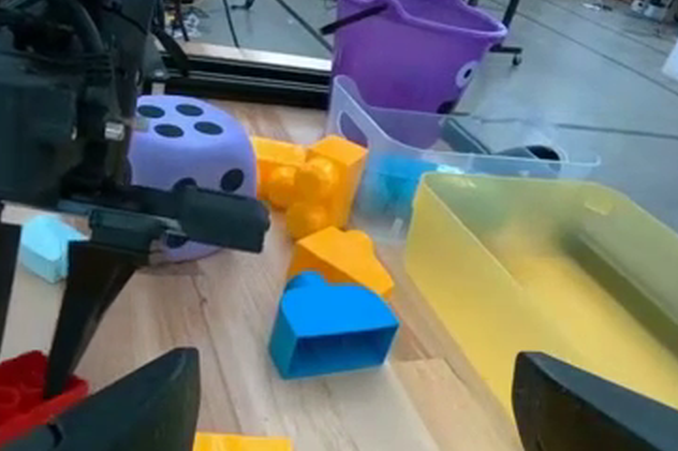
To crop this photo so the orange block located at (332, 251) is cut out but the purple die located at (191, 145) stays in, which side should be trimmed: left or right?
A) right B) left
=> A) right
Does the blue block located at (336, 322) sit sideways between the purple die located at (191, 145) and the image's left edge?
A) no B) yes
=> A) no
